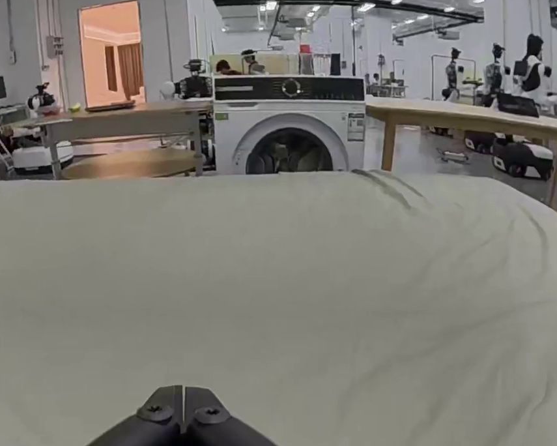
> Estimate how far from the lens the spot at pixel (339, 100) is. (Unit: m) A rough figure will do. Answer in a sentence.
The estimated depth of the spot at pixel (339, 100) from the camera is 1.4 meters.
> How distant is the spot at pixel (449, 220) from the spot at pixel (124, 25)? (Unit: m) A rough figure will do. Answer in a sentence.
A string stretched from the spot at pixel (124, 25) to the spot at pixel (449, 220) would measure 6.7 meters.
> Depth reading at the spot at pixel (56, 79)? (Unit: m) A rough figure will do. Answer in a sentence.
The range from the camera to the spot at pixel (56, 79) is 5.2 meters.
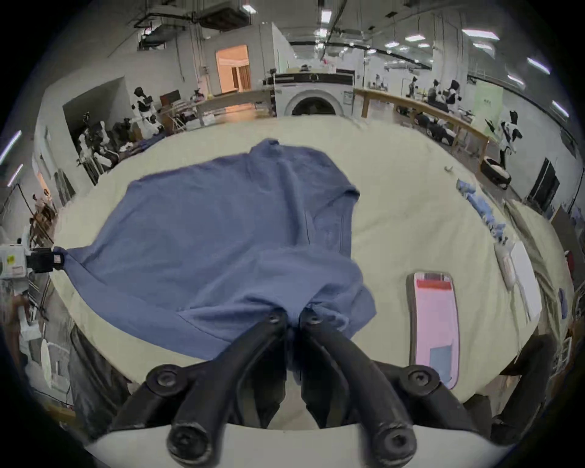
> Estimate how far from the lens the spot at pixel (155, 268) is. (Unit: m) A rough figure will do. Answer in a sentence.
The estimated depth of the spot at pixel (155, 268) from the camera is 0.2 meters.
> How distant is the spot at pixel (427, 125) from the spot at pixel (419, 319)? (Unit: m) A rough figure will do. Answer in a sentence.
A string stretched from the spot at pixel (419, 319) to the spot at pixel (427, 125) would measure 4.7 meters.
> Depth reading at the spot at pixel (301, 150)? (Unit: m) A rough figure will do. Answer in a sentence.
The range from the camera to the spot at pixel (301, 150) is 0.4 meters.
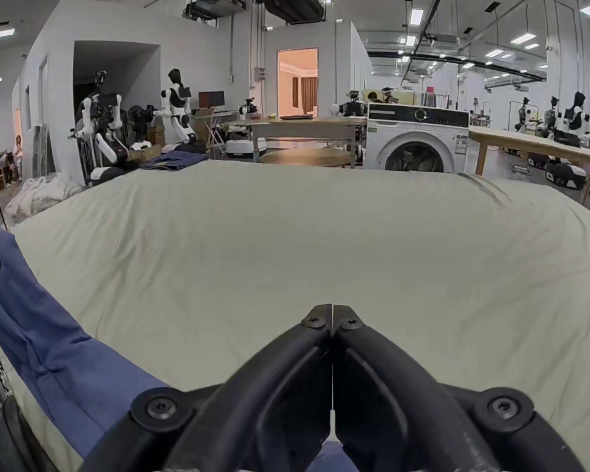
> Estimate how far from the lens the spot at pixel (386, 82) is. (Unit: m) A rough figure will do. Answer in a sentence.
The estimated depth of the spot at pixel (386, 82) from the camera is 6.4 meters.
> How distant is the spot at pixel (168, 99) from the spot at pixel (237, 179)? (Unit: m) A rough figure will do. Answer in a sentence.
A string stretched from the spot at pixel (237, 179) to the spot at pixel (168, 99) would measure 3.3 meters.
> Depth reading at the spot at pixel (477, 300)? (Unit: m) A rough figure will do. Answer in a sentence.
The range from the camera to the spot at pixel (477, 300) is 0.3 meters.
